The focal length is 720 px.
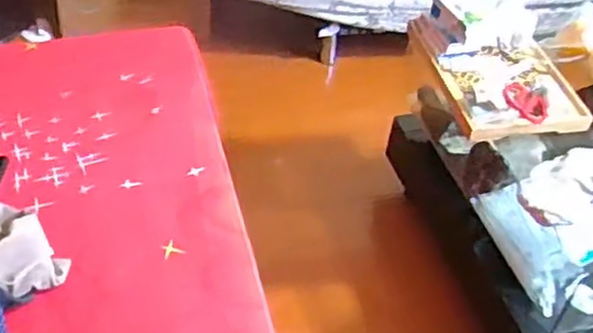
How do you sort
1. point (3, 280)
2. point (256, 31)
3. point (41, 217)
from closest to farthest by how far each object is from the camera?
1. point (3, 280)
2. point (41, 217)
3. point (256, 31)

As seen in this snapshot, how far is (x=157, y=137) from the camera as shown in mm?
1038

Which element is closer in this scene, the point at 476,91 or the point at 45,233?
the point at 45,233

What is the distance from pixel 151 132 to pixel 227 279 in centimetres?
27.7

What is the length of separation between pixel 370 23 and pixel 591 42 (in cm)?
71.1

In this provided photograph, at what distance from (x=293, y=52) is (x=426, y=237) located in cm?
74.6

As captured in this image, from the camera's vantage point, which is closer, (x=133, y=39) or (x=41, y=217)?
(x=41, y=217)

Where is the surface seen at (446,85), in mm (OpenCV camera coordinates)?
(274, -149, 1311)

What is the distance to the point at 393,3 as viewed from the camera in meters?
1.93

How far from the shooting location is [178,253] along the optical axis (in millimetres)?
899

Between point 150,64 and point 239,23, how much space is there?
3.189ft

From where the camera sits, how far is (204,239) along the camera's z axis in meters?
0.92

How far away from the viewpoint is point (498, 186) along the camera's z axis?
4.243ft

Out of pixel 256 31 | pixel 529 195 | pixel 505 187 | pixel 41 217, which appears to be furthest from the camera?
pixel 256 31

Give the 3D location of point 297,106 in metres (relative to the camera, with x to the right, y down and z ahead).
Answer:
(0.003, -0.186, 2.204)

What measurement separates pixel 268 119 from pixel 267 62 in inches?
8.03

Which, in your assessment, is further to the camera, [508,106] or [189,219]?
[508,106]

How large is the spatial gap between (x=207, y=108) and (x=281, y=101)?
3.650 feet

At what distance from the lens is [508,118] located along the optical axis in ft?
4.00

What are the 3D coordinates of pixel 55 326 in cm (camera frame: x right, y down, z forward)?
(-26.5, 17.6, 80.9)

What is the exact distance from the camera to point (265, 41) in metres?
2.10

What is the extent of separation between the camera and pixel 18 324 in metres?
0.80

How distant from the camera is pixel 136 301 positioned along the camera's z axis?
33.38 inches
